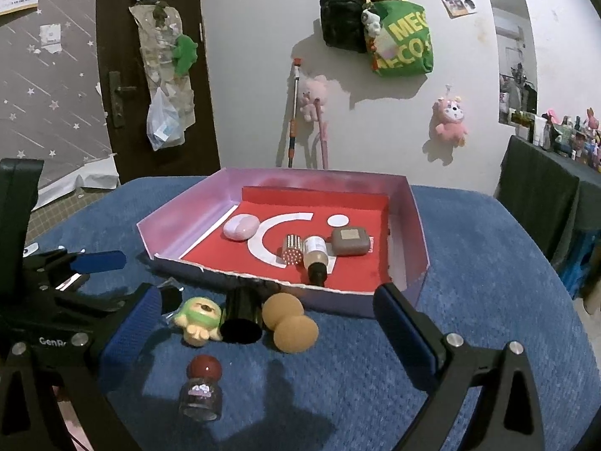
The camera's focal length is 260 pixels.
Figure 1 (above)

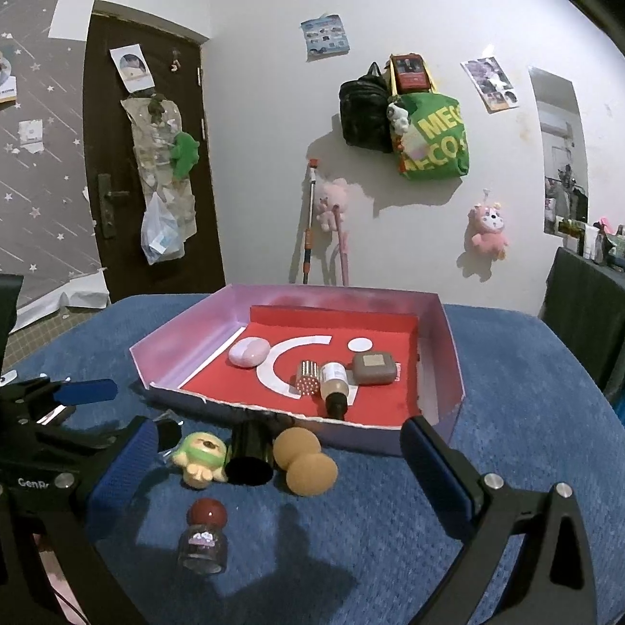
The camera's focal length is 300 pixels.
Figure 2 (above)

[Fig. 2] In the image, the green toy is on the left.
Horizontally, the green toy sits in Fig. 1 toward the left.
